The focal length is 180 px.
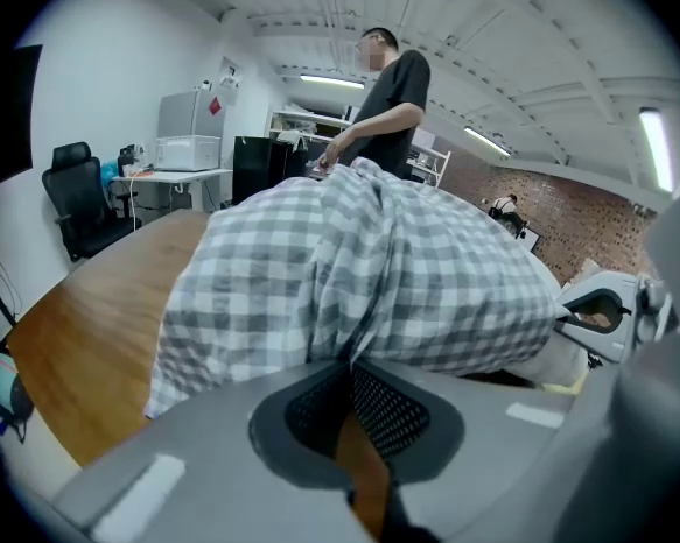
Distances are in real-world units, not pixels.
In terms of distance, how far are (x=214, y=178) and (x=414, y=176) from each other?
275.9 centimetres

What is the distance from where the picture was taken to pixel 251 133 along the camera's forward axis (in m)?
2.355

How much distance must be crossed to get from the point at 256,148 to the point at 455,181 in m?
6.215

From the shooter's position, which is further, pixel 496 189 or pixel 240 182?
pixel 496 189

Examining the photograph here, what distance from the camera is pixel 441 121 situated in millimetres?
2852

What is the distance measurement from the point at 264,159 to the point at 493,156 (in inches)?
210.97

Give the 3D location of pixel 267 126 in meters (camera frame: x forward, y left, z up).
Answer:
(2.718, 1.412, 2.775)

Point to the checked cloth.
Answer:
(357, 273)

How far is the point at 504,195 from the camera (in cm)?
303.8

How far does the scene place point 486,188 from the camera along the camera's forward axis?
3.579 m

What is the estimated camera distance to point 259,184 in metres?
1.326

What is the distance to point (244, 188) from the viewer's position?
133.7 centimetres

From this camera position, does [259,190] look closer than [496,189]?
Yes

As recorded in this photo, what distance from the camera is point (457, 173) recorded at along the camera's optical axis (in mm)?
4814

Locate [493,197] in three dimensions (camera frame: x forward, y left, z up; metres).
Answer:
(3.336, -3.813, 1.879)

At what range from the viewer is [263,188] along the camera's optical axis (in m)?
1.345

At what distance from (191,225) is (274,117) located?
12.901ft
